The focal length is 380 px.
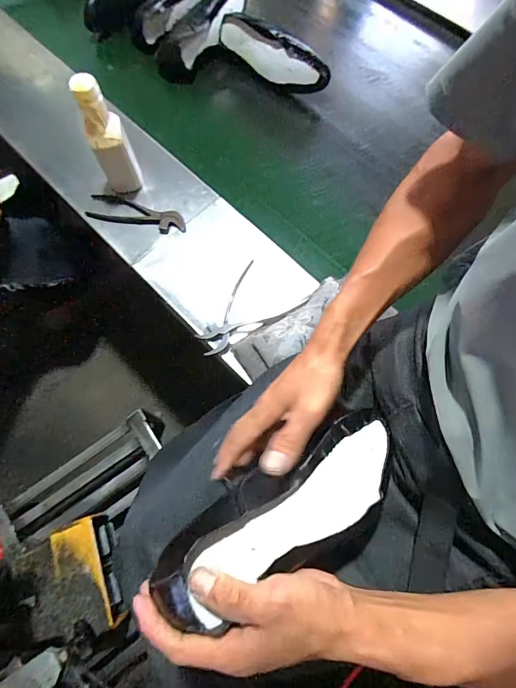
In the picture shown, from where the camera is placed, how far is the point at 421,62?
0.904 m

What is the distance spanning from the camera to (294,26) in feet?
3.151

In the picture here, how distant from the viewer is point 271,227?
2.447ft

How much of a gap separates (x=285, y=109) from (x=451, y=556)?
2.890 ft

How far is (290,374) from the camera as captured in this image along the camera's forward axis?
1.223ft

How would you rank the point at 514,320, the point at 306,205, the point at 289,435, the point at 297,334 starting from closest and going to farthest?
the point at 514,320, the point at 289,435, the point at 297,334, the point at 306,205

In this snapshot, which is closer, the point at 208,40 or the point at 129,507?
the point at 208,40

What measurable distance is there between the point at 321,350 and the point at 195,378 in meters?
1.142

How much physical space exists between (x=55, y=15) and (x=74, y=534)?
1441 millimetres

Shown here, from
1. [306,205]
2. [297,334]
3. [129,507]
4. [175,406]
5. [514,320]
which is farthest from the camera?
[175,406]

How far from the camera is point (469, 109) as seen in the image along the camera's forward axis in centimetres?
28.7

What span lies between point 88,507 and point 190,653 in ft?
2.926

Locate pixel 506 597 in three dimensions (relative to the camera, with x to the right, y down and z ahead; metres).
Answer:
(0.204, 0.208, 0.308)

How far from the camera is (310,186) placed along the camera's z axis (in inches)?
31.72

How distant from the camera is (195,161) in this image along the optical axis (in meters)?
0.807

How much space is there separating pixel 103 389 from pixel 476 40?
4.662 feet

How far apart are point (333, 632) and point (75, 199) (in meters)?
0.815

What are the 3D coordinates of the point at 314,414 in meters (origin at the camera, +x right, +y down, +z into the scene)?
(0.052, 0.065, 0.345)

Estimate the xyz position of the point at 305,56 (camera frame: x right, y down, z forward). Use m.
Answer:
(0.103, -0.614, 0.803)

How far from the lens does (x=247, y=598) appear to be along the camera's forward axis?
0.267 meters

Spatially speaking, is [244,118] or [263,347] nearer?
[263,347]

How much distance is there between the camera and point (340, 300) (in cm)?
36.9

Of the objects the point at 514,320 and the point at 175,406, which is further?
the point at 175,406
